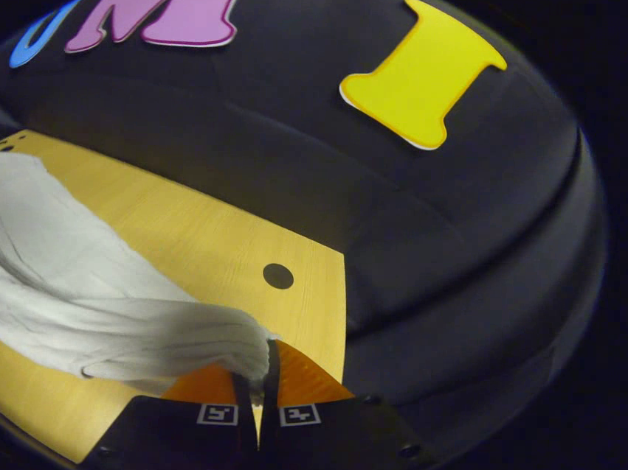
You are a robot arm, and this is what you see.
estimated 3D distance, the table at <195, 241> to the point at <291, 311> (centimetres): 20
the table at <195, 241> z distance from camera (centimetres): 35
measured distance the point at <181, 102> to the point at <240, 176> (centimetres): 18
